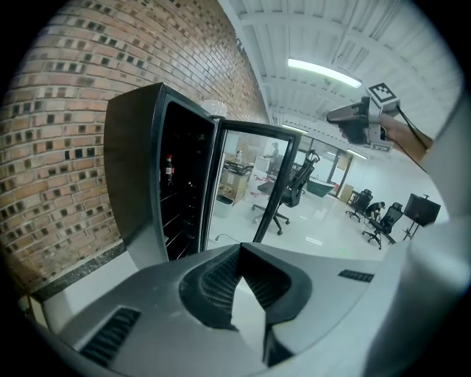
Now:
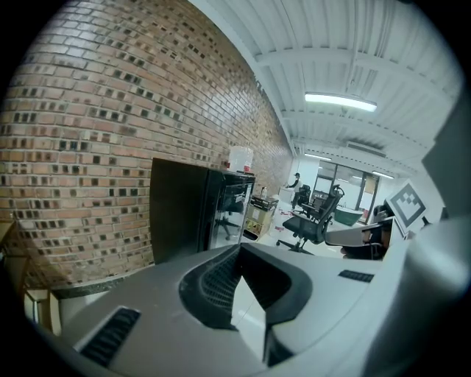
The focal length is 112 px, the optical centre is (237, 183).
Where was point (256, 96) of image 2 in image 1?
[234, 53]
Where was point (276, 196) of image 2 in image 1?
[251, 163]
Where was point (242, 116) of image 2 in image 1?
[217, 71]
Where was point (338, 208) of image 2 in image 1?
[310, 179]
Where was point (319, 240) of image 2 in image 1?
[294, 203]
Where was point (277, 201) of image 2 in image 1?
[252, 166]
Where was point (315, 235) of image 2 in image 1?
[289, 198]
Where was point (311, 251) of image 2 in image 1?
[286, 216]
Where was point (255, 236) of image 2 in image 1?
[230, 201]
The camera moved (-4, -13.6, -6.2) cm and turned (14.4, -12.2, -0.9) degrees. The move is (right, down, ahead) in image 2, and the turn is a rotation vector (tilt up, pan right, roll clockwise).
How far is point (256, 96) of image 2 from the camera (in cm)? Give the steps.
Match in image 1: (234, 53)
Lens distortion: too large to triangulate
Estimated depth ≈ 138.8 cm
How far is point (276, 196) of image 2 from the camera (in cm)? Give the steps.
Match in image 1: (251, 163)
Lens distortion: small
With the camera's turn undone = (251, 163) rotated by (-14.4, 12.2, 0.9) degrees = (276, 192)
Shift in y = 192 - 196 = -4 px, too small to triangulate
Estimated depth ≈ 314.2 cm
